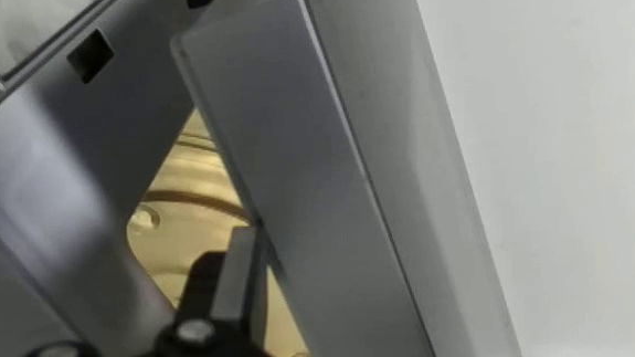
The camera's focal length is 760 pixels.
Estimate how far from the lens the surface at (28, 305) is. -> 168 millimeters
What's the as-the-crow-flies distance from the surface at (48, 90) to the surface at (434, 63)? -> 234 millimeters
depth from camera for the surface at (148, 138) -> 239 millimeters
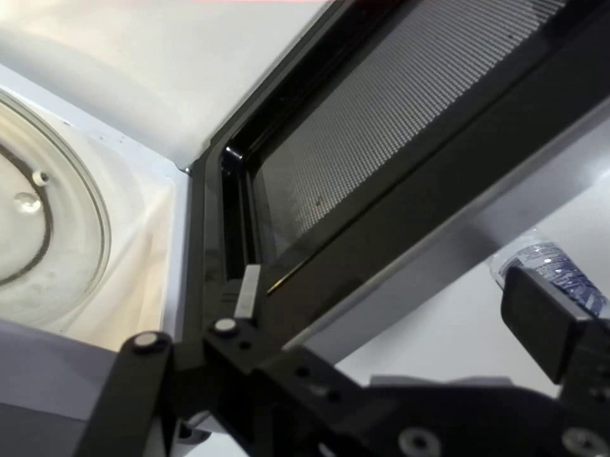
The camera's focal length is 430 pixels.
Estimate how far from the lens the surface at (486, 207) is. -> 132 millimeters
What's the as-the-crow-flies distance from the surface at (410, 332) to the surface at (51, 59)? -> 523 millimeters
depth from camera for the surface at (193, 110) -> 360 millimeters
